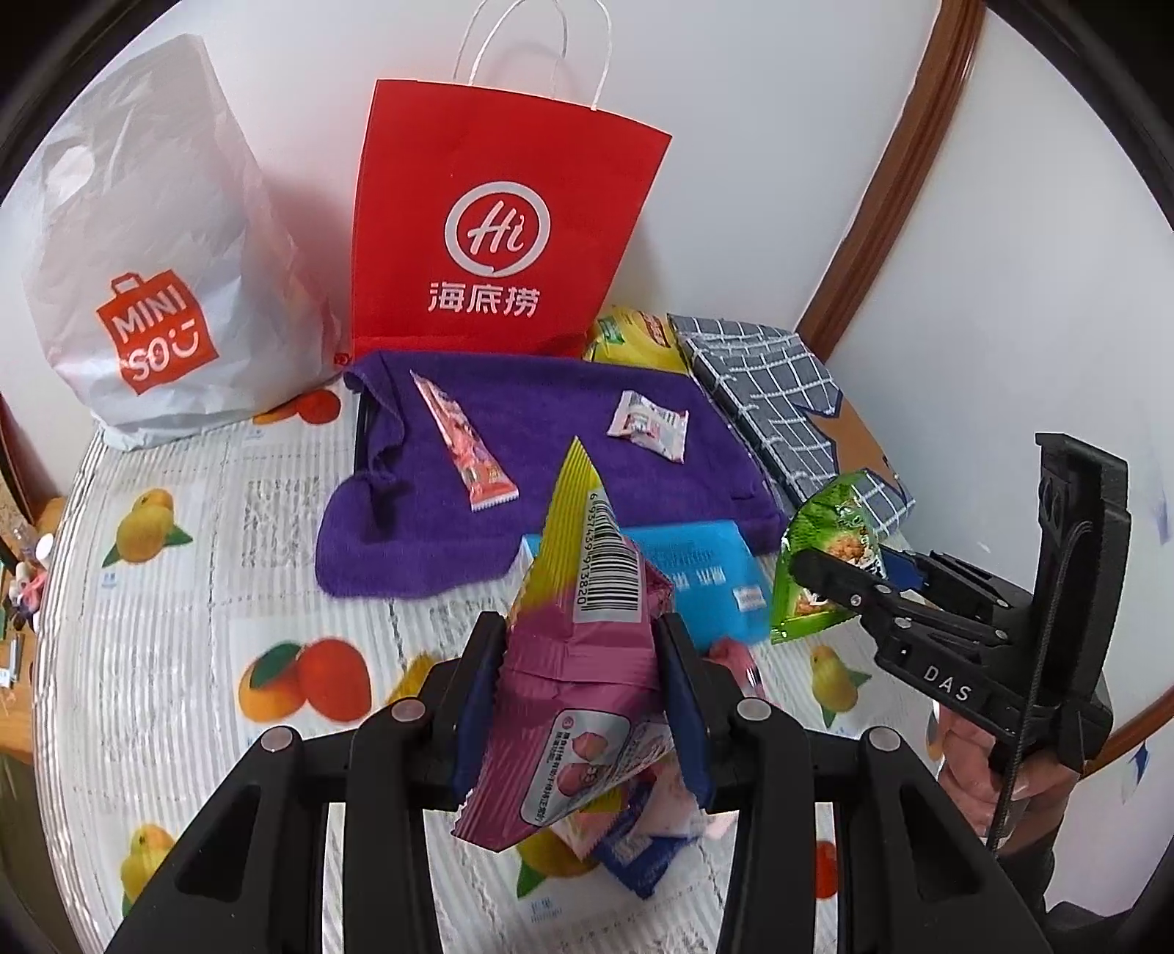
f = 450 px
Query: In a mirrored copy of this image, which would be further left, the long pink bar at 461,449 or the small white sachet at 650,426?
[A] the small white sachet
[B] the long pink bar
Result: [A]
Query: If a scanner read the photo column by column starting from the right, which would it reach first: the long pink bar at 461,449 or the small white sachet at 650,426?
[A] the long pink bar
[B] the small white sachet
Result: [B]
Query: Does a band rising from the image's bottom edge touch the blue pack at 704,580 before it touches the small white sachet at 650,426?
[A] yes
[B] no
Result: [A]
